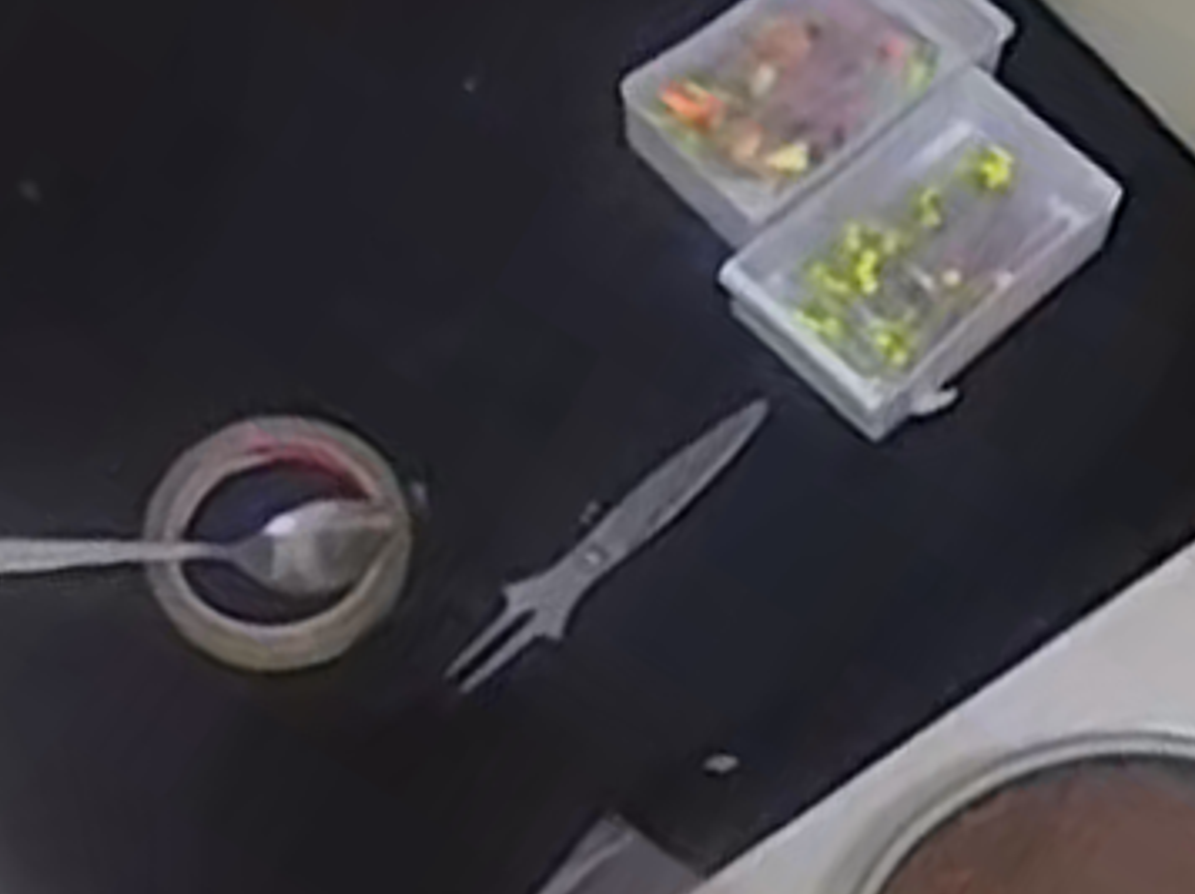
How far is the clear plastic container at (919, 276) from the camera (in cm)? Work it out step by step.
Opposite edges: (1044, 120), (795, 374)
Physical size ≈ 14.0 cm
Size in the image = sqrt((1044 - 795)^2 + (374 - 120)^2) = 356 px
Focal length ≈ 2370 px
Depth = focal length * physical size / size in the image = 2370 * 14.0 / 356 = 93.2 cm
